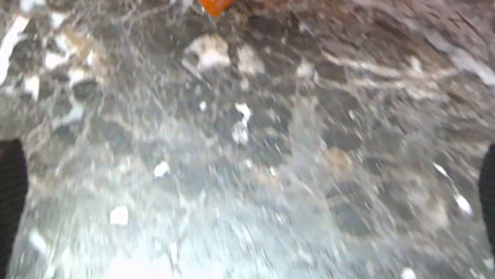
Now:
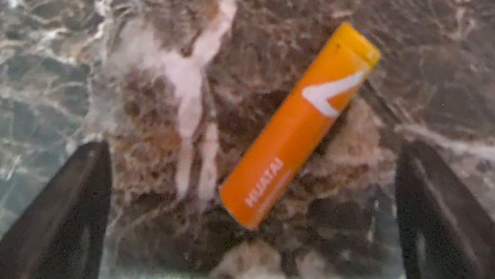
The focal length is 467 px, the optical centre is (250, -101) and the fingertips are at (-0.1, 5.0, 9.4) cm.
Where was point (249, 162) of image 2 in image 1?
out of view
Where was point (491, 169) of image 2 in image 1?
[362, 11]
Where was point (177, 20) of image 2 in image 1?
out of view
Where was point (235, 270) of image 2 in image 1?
[199, 50]
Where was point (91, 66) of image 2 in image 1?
out of view
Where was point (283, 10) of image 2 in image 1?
out of view
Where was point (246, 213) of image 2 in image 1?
[209, 5]
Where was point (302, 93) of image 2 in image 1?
out of view
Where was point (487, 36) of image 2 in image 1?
out of view
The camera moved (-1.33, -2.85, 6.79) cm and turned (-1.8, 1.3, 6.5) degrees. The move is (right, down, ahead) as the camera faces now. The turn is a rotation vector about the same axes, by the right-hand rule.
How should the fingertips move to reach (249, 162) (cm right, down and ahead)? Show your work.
In image 1: out of view, so can't triangulate
Depth ≈ 9.8 cm
Right of the camera ≈ 0.0 cm
Down from the camera ≈ 5.1 cm
From the fingertips = (right, down, depth) − fingertips = (0.0, 5.1, 9.8) − (-0.1, 5.0, 9.4) = (0.1, 0.1, 0.4) cm
Would closing now pinch that exact spot? yes
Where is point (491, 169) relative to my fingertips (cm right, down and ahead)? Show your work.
In image 1: (362, 11)
Lens distortion: small
With the camera's turn undone = (362, 11) rotated by (1.8, -1.3, -6.5) degrees = (361, -18)
Parallax in y = -18 − 169 = -187 px
Pixels from centre = -18 − (-101) = 83 px
Depth = (focal length × move down − pixels from centre × move ahead) / parallax = (467 × (-2.85) − 83 × 6.79) / (-187) = (-1330.95 − 563.57) / (-187) = -1894.52 / (-187) = 10.1 cm
Right of the camera ≈ 5.2 cm
Down from the camera ≈ 5.4 cm
From the fingertips = (right, down, depth) − fingertips = (5.2, 5.4, 10.1) − (-0.1, 5.0, 9.4) = (5.3, 0.4, 0.7) cm
Would closing now pinch that exact spot? no
